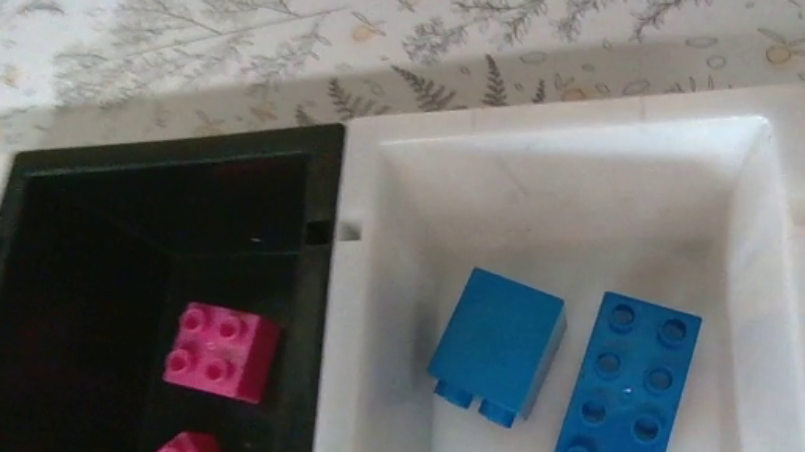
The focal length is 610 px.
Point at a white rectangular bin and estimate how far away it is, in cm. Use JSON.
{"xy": [680, 201], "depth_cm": 18.7}
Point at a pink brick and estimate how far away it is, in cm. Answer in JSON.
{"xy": [223, 346], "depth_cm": 22.7}
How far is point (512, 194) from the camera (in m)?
0.192
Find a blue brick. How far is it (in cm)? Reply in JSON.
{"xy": [615, 432], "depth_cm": 18.8}
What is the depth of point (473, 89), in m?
0.262
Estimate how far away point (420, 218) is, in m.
0.204
